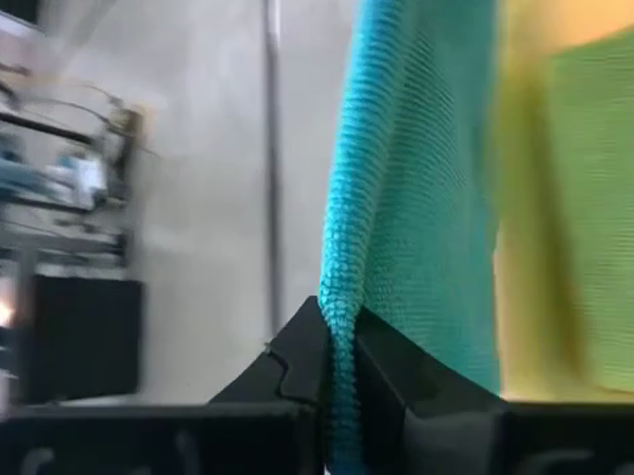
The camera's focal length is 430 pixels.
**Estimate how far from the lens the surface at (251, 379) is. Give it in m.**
0.064 m

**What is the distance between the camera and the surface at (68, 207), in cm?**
271.6 cm

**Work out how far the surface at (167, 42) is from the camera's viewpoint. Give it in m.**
2.457 m

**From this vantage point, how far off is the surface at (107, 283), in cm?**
212.3 cm

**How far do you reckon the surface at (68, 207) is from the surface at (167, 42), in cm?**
124.3 cm

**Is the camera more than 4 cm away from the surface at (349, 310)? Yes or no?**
yes

